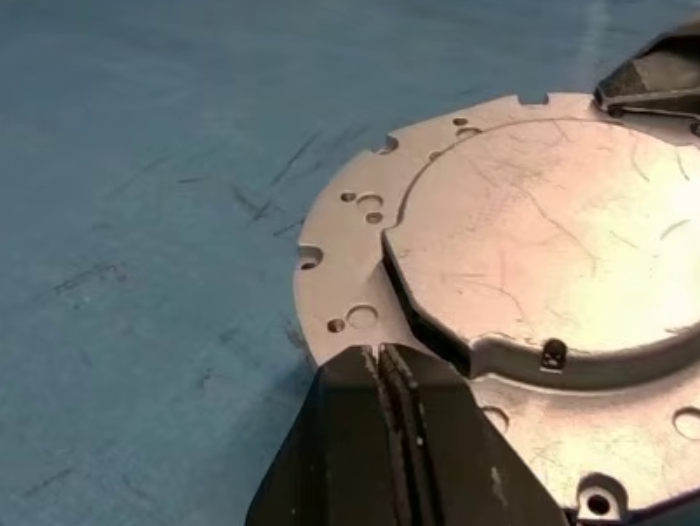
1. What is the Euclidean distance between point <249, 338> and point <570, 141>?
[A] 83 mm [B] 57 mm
A
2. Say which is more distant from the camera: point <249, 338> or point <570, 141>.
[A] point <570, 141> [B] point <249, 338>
B
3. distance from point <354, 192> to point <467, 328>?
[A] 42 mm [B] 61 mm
A
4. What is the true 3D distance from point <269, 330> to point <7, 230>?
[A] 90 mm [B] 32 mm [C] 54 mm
A
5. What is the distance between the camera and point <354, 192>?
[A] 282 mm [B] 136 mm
B
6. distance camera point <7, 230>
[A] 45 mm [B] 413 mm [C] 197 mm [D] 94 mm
C
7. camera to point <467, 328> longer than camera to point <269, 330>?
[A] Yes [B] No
B
